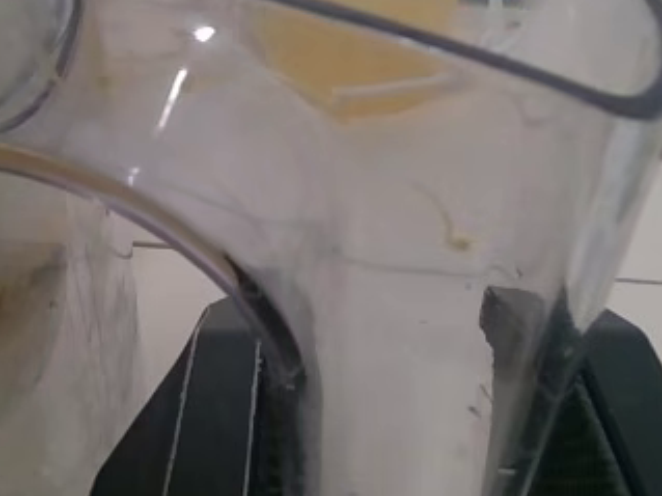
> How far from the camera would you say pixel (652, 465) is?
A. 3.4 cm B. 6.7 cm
B
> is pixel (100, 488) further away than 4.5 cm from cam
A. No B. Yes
B
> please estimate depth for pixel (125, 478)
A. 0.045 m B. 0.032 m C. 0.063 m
C
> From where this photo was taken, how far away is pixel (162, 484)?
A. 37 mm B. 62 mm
B
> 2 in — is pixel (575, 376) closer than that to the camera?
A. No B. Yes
A
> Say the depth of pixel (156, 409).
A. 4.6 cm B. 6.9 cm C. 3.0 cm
B
